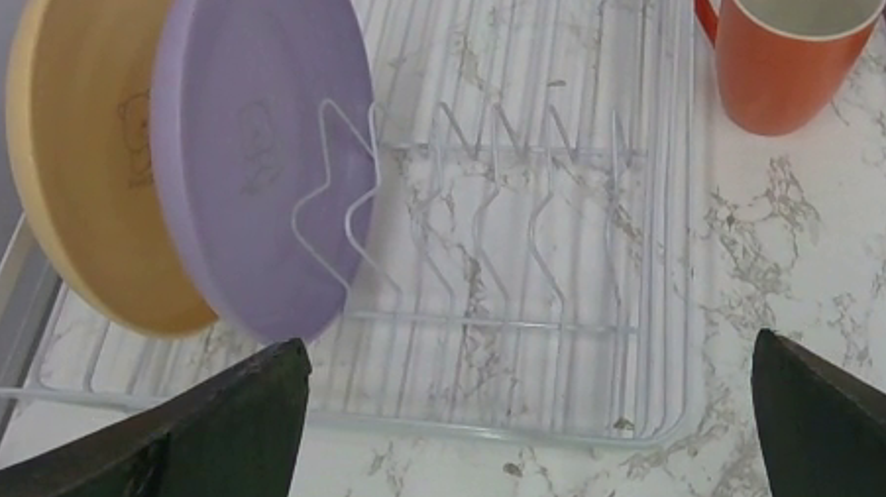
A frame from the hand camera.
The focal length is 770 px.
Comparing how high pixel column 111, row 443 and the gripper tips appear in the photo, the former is lower.
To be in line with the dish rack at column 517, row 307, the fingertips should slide 0.008 m left.
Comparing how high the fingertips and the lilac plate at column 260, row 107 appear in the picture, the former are lower.
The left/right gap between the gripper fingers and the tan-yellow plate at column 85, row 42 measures 0.196 m left.
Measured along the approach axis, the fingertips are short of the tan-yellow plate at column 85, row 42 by 0.208 m.
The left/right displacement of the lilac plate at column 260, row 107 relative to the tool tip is 0.125 m left.
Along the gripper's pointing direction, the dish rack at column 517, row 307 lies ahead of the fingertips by 0.181 m.
